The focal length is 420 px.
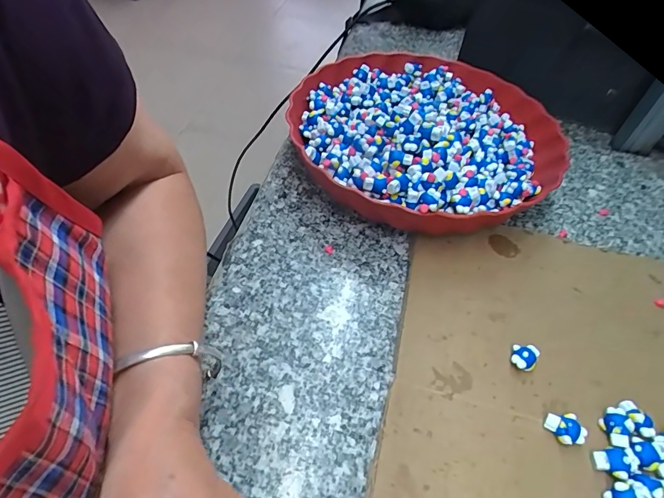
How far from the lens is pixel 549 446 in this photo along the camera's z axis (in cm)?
25.1

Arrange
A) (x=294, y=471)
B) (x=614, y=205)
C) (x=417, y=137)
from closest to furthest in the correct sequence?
(x=294, y=471), (x=417, y=137), (x=614, y=205)

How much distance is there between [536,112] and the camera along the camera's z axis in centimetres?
42.3

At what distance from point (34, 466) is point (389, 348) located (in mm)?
212

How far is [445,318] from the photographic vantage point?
0.983ft

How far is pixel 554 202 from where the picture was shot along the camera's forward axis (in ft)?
1.31

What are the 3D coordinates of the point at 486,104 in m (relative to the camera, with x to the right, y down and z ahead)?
(0.158, -0.147, 0.426)

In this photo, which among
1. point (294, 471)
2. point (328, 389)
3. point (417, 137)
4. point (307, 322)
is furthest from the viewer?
point (417, 137)

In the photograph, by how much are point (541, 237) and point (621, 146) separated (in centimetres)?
20.7

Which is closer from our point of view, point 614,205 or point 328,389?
point 328,389

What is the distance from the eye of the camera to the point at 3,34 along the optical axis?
0.15 m

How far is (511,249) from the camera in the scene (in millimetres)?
350

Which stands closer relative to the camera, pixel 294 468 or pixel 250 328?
pixel 294 468

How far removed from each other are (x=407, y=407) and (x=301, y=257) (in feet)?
0.44

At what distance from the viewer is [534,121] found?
1.394 feet

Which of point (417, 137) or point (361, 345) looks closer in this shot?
point (361, 345)

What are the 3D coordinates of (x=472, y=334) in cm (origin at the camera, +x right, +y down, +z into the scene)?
(9.8, 6.0, 29.3)

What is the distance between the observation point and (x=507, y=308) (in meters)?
0.31

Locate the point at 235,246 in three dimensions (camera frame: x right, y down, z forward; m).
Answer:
(-0.076, -0.002, 0.332)

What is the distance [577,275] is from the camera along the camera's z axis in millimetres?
340

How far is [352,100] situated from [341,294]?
0.21 meters

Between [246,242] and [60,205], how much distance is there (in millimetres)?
174

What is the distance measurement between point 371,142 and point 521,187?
127mm
